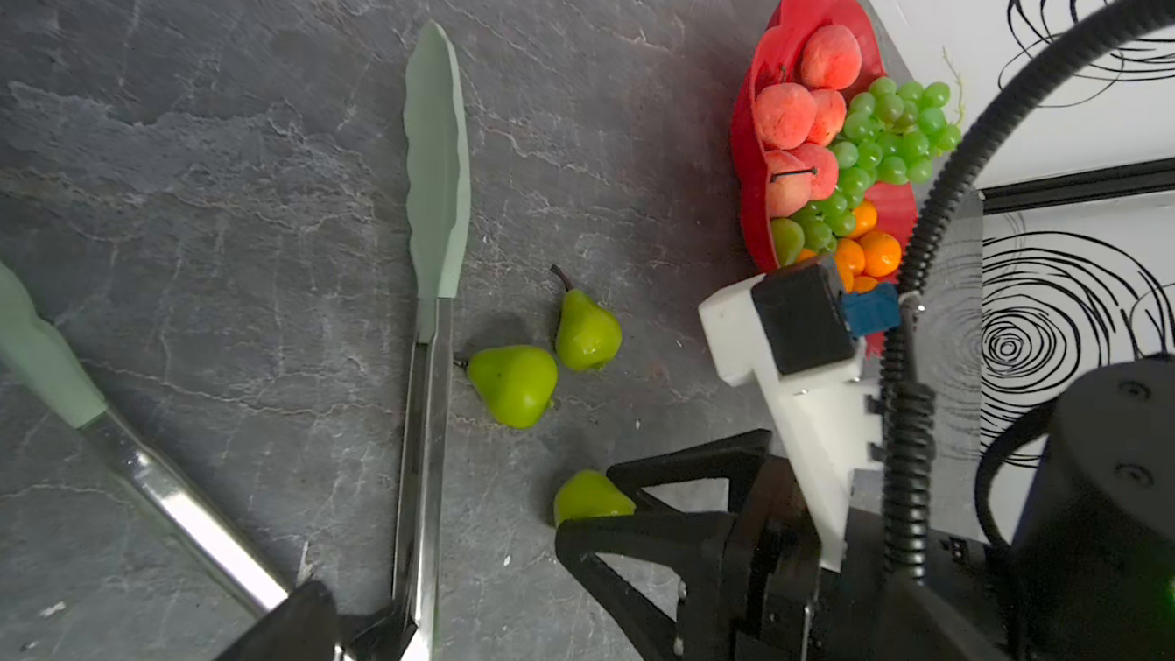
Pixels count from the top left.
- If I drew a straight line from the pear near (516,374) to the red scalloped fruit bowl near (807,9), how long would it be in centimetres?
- 32.0 cm
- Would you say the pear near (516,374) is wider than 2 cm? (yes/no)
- yes
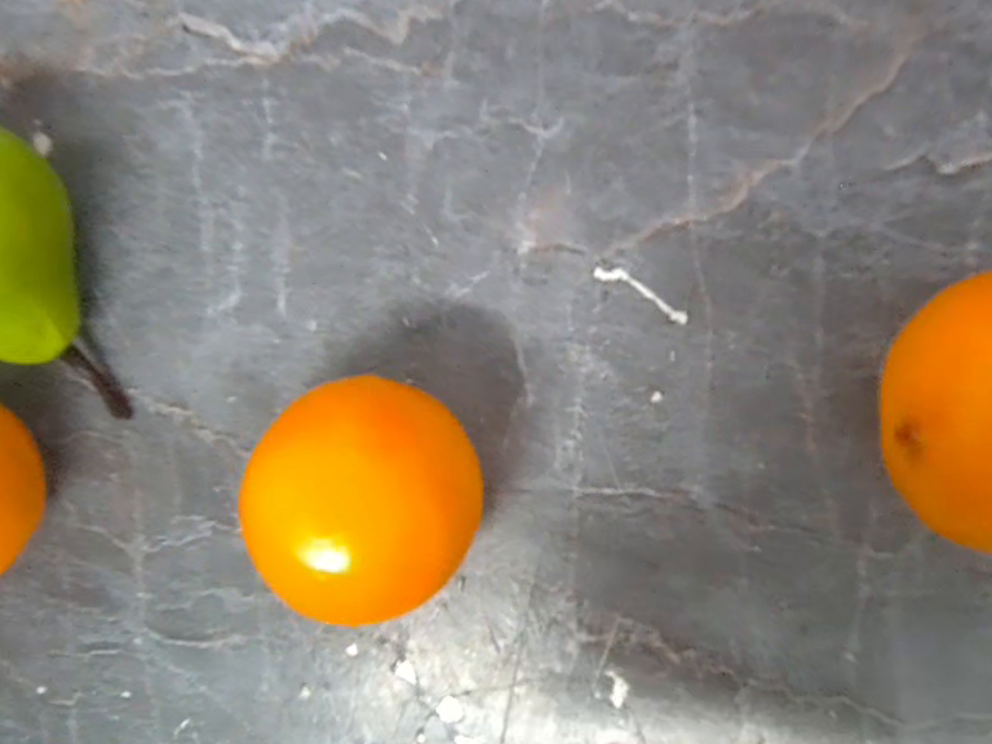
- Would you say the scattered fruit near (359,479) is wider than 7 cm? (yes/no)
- no
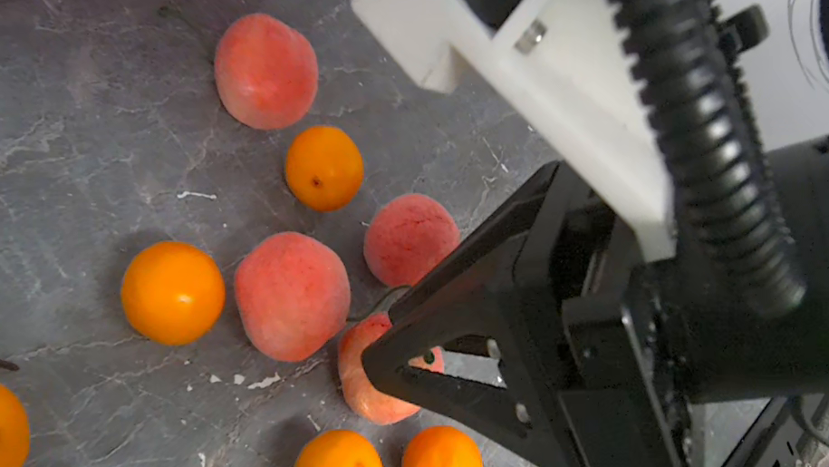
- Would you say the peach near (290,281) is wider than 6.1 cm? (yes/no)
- no
